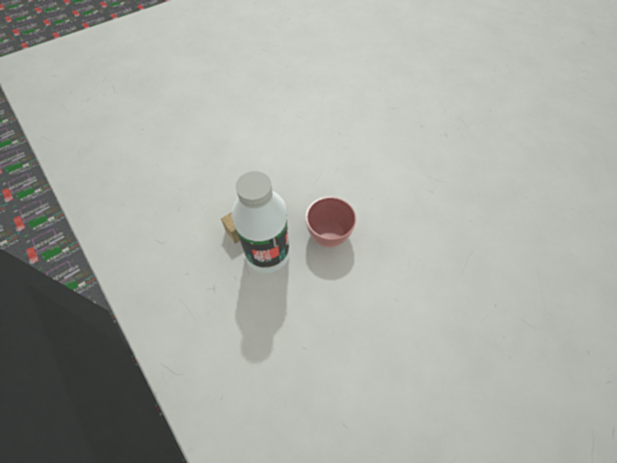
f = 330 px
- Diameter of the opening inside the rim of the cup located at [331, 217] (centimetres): 5.3 cm
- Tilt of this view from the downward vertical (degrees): 30°
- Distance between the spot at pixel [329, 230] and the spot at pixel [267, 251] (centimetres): 10.0 cm
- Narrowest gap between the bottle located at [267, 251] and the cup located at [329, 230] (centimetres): 2.3 cm
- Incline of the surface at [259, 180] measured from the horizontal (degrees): 0°
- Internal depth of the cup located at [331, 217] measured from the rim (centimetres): 3.6 cm
